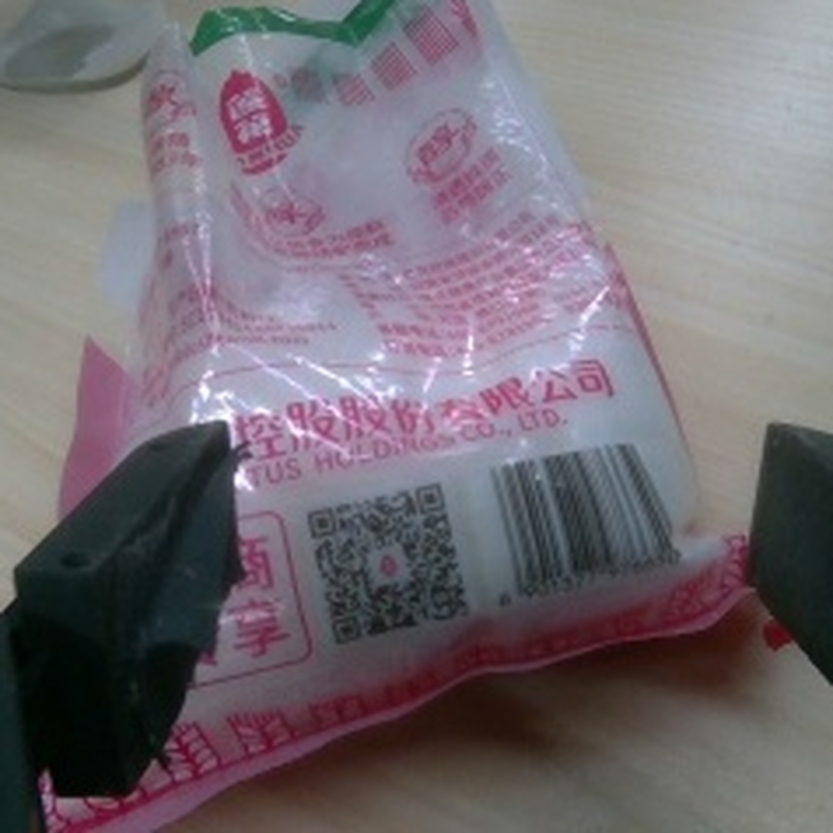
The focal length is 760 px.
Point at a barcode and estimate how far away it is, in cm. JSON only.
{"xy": [582, 502], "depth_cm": 12.1}
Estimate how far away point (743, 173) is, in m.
0.259
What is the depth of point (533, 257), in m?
0.158
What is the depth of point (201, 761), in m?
0.120
